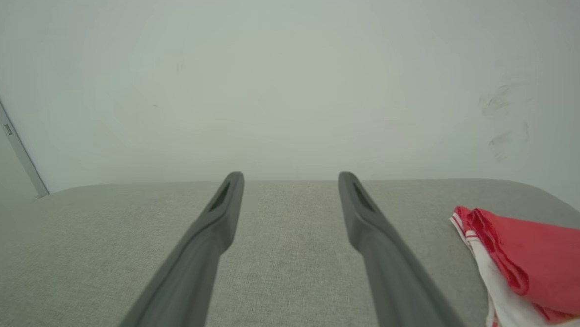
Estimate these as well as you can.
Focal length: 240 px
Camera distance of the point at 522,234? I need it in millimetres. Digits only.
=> 240
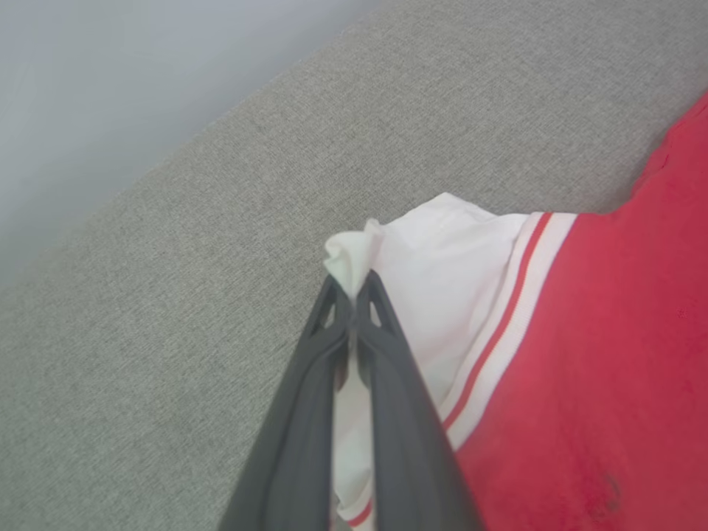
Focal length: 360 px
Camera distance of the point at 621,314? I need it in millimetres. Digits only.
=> 158
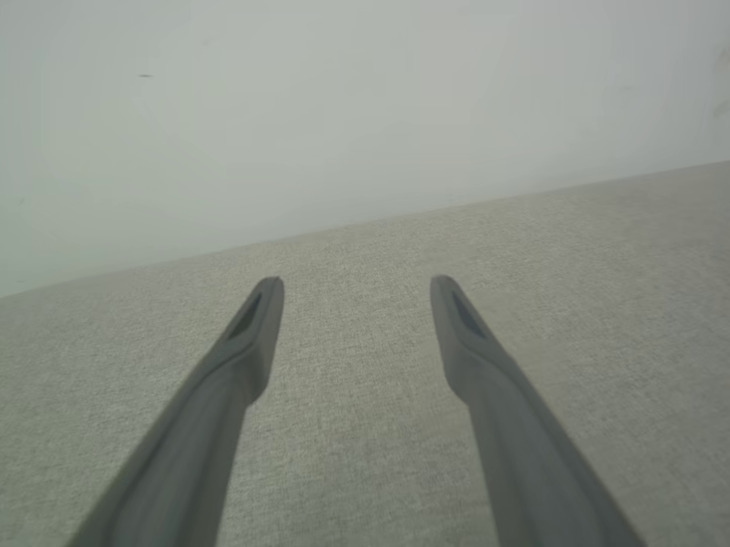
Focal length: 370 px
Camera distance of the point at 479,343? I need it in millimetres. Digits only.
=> 79
